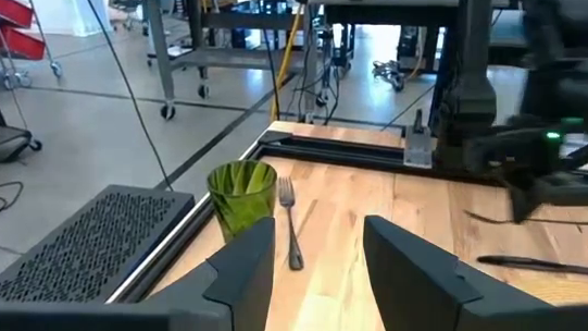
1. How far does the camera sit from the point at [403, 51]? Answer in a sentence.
I'd estimate 3.78 metres.
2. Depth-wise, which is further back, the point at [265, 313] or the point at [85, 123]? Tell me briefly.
Probably the point at [85, 123].
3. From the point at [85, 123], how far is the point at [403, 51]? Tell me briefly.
Approximately 3.14 metres.
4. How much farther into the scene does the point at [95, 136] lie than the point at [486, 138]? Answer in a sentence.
The point at [95, 136] is farther by 2.19 metres.
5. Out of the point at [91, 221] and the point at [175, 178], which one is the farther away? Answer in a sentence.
The point at [175, 178] is more distant.
